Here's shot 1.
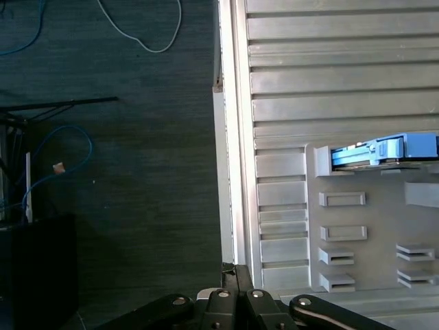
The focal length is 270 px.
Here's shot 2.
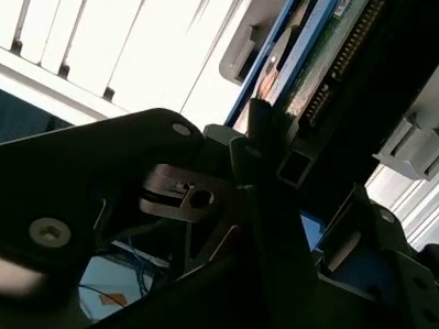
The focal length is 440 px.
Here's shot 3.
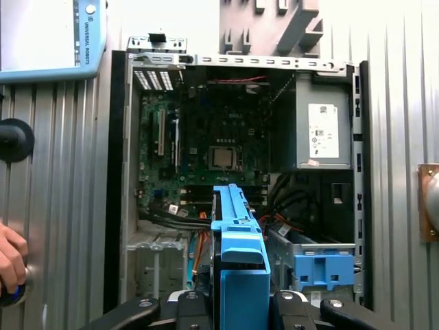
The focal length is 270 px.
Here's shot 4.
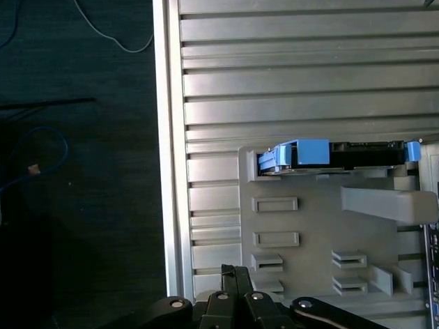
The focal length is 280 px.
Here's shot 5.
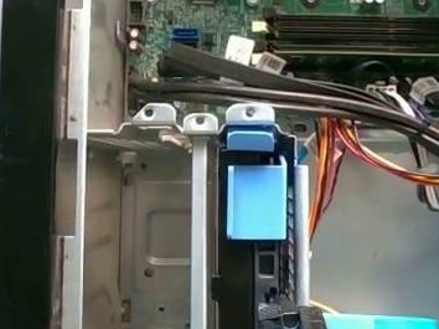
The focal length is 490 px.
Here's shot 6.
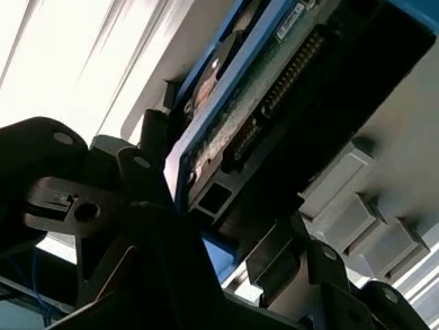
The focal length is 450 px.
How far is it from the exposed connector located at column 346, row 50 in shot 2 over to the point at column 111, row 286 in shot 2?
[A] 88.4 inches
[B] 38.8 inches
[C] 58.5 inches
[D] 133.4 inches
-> C
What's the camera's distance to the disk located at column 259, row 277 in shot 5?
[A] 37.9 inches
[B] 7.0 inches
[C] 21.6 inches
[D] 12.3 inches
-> B
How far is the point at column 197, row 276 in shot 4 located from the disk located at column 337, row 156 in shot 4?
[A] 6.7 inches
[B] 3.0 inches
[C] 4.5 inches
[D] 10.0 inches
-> D
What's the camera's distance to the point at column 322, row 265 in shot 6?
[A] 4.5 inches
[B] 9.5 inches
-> A
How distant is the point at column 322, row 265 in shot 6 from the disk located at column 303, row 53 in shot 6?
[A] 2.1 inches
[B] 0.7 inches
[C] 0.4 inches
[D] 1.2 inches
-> A
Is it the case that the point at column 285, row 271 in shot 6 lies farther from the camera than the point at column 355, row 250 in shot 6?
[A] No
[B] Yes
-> A
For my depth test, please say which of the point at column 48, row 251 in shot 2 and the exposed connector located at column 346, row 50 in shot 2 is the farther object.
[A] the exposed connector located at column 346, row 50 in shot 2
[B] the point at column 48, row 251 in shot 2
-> A
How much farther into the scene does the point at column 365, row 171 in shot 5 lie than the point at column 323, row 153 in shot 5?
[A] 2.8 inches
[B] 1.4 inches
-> A
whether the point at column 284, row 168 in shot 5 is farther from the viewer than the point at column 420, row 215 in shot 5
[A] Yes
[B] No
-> B
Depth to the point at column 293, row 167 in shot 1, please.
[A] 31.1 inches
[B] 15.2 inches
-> B
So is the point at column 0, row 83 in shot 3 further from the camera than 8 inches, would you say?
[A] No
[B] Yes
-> B
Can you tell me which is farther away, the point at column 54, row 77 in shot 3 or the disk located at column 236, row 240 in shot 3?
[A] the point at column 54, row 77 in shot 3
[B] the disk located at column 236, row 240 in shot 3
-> A
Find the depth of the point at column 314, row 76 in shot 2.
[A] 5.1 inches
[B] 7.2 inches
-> A
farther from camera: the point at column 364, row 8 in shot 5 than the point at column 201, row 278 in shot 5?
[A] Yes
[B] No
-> A
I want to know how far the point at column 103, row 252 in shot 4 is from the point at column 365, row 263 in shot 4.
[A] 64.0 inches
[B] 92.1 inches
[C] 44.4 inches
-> C
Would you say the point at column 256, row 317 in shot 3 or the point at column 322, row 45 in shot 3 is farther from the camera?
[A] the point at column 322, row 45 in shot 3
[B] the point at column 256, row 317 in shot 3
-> A
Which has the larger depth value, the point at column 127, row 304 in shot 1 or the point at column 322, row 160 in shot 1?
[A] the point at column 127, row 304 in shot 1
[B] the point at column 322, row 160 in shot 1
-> A
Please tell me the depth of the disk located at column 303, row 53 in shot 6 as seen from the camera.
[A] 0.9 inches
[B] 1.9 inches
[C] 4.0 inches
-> C
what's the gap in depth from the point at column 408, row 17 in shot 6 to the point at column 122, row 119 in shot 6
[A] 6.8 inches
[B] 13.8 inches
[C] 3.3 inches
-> A
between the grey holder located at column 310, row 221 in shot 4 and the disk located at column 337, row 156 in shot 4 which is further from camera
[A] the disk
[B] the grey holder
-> B
